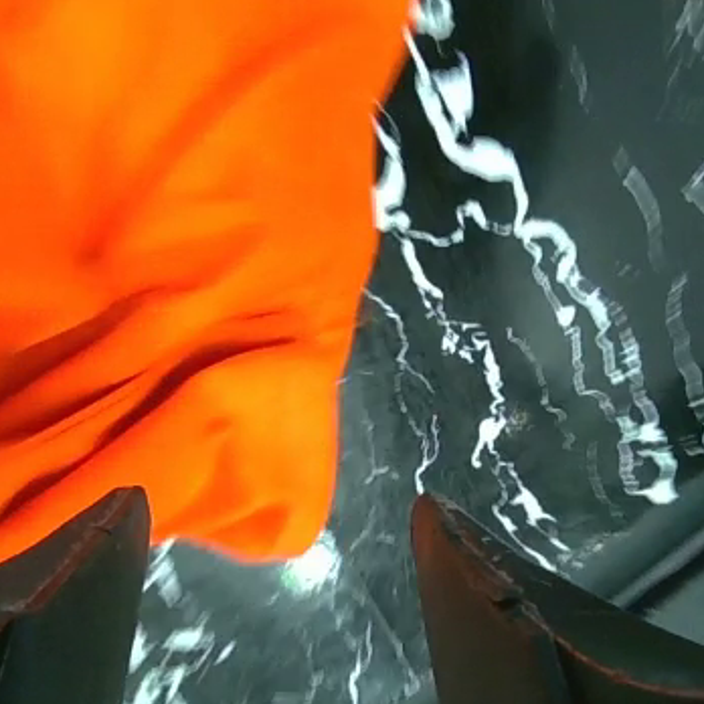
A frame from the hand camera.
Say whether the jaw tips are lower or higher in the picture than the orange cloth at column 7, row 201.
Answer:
The jaw tips are lower in the picture.
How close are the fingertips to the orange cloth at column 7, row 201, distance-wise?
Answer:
It measures 13.1 centimeters.
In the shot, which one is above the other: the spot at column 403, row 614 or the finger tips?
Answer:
In the shot, the finger tips are above the spot at column 403, row 614.
